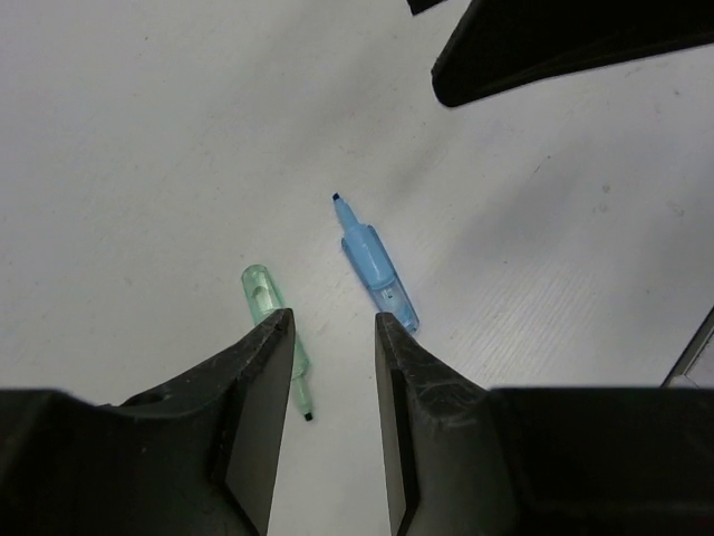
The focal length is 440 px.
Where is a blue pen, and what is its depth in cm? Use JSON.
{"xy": [365, 251], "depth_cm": 31.4}
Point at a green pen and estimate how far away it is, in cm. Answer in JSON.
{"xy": [263, 296], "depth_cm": 32.3}
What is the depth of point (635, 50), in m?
0.12
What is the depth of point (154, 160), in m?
0.35
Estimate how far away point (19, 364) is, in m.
0.32
